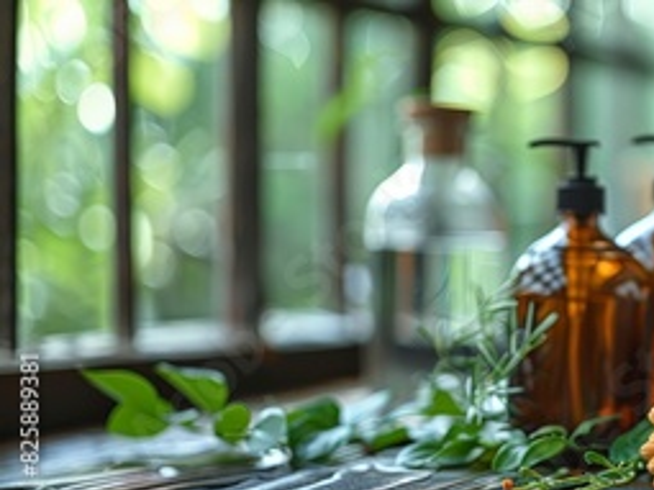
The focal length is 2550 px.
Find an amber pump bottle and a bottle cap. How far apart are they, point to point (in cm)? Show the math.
Amber pump bottle: at (583, 316), depth ~ 136.2 cm
Bottle cap: at (578, 180), depth ~ 138.9 cm
Gap in the image plane ~ 7.4 cm
Depth gap = 138.9 - 136.2 = 2.7 cm
Straight-line distance = sqrt(gap in the image plane**2 + depth gap**2) = sqrt(7.4**2 + 2.7**2) = 7.9 cm
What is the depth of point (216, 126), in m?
1.857
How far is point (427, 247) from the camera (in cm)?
164.3
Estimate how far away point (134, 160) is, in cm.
174.4
